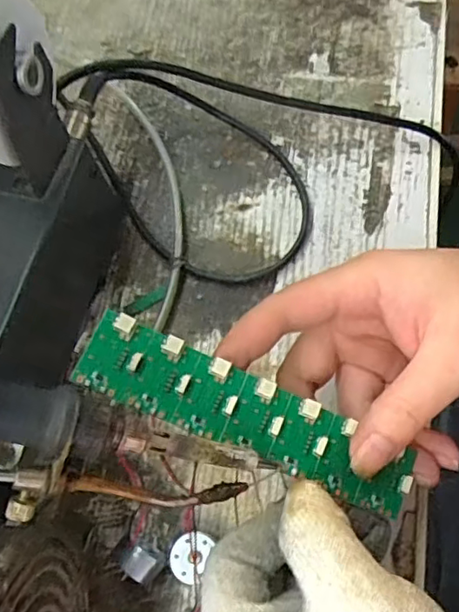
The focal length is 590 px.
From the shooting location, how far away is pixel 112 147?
37.9cm

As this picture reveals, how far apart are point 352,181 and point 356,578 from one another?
0.24 metres

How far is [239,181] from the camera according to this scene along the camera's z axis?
0.36m

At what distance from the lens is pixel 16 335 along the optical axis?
1.095 ft

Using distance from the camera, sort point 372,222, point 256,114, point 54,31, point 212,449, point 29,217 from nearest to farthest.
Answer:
point 212,449
point 29,217
point 372,222
point 256,114
point 54,31

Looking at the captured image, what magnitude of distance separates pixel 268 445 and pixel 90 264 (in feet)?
0.56

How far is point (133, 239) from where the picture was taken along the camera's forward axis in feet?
1.15

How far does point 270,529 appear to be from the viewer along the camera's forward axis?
0.21 meters

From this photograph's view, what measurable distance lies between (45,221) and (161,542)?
0.531ft

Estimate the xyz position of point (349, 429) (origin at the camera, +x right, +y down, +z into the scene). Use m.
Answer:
(0.049, 0.050, 0.233)

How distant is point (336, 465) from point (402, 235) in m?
0.16

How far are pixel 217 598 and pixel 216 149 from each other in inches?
10.24

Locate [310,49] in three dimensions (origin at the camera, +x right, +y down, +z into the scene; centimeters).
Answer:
(5.3, -16.0, 38.7)

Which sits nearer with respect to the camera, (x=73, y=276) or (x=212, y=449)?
(x=212, y=449)

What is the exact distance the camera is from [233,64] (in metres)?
0.39

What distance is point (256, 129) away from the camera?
0.37 metres

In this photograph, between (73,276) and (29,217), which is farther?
(73,276)

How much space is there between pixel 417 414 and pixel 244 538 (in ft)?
0.26

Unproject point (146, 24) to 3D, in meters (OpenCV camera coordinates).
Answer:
(-0.051, -0.180, 0.410)

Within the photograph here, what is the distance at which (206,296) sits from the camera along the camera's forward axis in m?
0.34

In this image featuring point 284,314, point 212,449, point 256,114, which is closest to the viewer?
point 212,449

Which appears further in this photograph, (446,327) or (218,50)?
(218,50)

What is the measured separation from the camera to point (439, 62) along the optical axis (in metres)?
0.38
